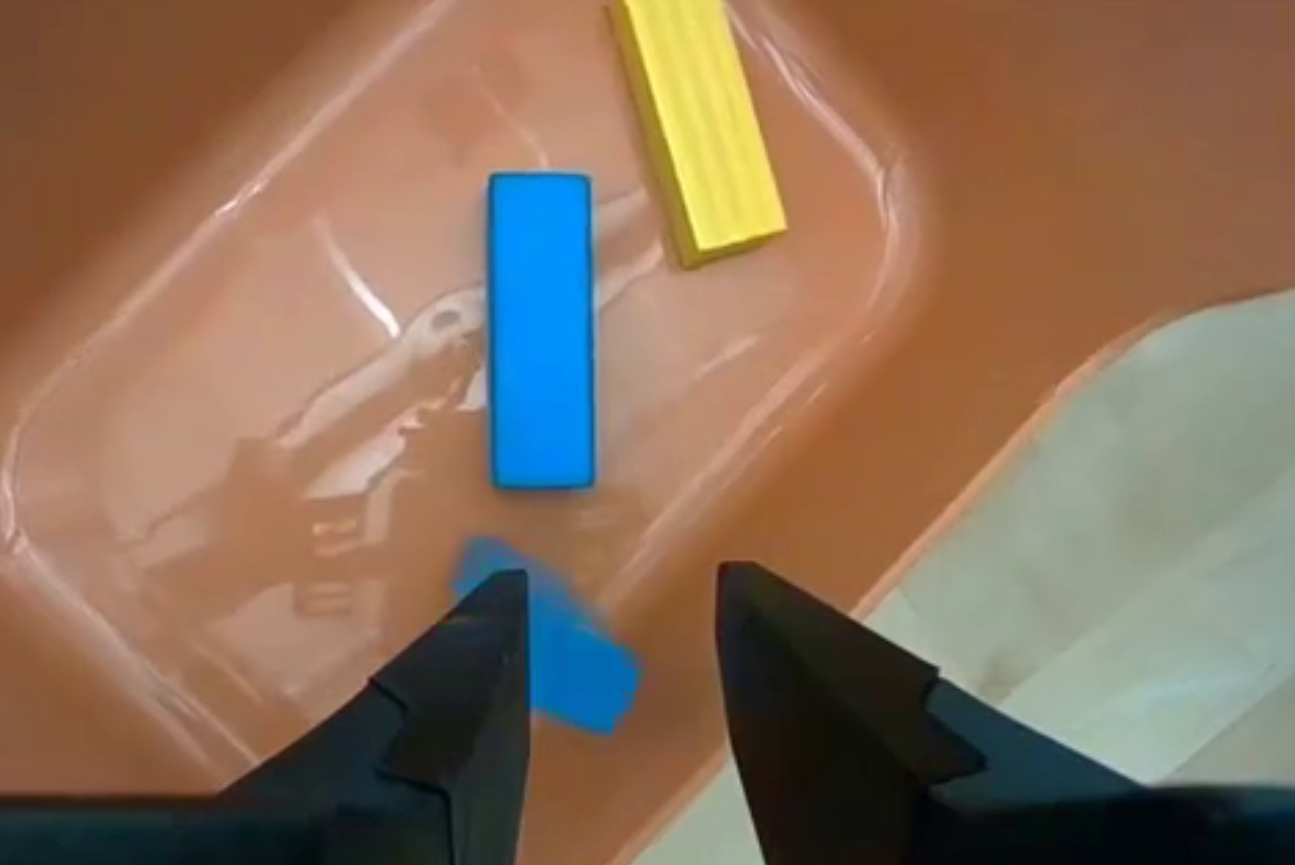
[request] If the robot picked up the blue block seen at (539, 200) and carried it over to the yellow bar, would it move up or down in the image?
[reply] up
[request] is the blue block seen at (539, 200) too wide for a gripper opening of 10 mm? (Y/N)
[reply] Y
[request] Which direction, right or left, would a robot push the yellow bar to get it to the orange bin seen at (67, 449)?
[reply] left
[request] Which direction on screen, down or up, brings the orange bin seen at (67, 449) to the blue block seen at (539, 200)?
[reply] up
